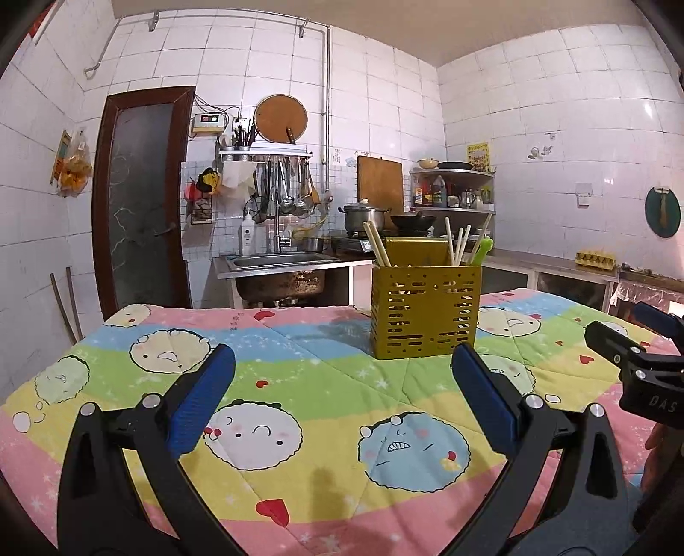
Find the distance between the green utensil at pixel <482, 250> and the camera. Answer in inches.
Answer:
Approx. 13.1 in.
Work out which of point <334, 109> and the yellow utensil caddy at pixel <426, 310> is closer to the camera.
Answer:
The yellow utensil caddy at pixel <426, 310>.
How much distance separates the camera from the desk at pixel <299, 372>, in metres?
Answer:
Approx. 0.310 m.
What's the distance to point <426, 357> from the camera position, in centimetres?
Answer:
Approx. 35.1 cm.
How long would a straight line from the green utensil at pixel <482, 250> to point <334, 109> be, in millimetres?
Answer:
Approx. 1816 mm.
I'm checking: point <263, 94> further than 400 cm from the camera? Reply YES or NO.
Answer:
NO.
